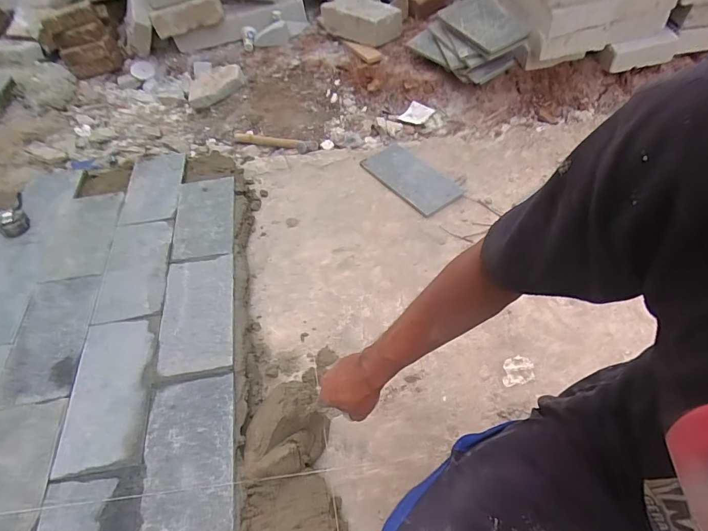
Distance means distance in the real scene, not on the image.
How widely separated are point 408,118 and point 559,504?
1283 millimetres

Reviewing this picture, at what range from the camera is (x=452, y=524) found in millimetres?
499

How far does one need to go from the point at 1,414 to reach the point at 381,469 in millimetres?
698

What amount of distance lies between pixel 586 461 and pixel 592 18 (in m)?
1.303

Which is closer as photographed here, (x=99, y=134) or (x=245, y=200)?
(x=245, y=200)

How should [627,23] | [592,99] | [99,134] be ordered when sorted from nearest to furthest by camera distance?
[627,23], [592,99], [99,134]

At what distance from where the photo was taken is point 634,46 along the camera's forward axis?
132.5 cm

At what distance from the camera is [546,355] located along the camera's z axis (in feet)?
2.769

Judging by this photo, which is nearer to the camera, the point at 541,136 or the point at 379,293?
the point at 379,293

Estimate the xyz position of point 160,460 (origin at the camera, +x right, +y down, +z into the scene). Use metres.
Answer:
(-0.324, 0.326, 0.675)

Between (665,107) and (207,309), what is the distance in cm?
82.1

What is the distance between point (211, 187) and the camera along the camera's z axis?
113.3 cm

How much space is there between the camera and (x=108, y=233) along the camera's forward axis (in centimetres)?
102.0

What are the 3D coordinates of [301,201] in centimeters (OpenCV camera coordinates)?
(-15.4, -18.7, 118.5)

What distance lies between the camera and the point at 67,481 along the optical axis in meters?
0.655

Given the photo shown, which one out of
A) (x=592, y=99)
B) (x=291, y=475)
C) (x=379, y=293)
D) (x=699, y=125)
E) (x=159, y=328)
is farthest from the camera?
(x=592, y=99)

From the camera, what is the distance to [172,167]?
1186 mm

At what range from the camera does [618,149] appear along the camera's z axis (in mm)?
234

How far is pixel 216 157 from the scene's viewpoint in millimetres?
1246

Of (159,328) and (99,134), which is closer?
(159,328)

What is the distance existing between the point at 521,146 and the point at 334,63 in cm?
81.2

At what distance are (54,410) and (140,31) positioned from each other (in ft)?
5.442

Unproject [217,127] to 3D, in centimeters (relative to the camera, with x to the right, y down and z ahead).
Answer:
(-51.6, -52.1, 153.3)
